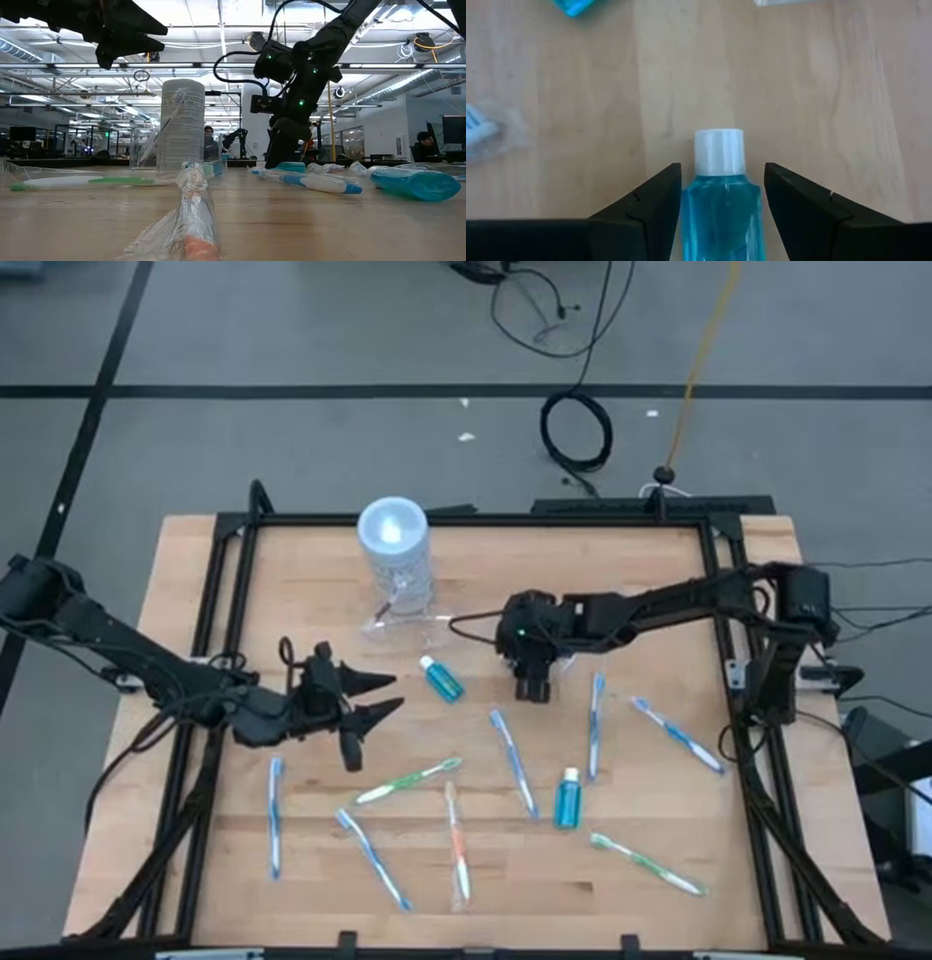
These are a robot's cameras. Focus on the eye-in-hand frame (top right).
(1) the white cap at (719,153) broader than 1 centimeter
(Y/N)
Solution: Y
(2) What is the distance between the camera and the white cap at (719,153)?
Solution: 9.5 centimeters
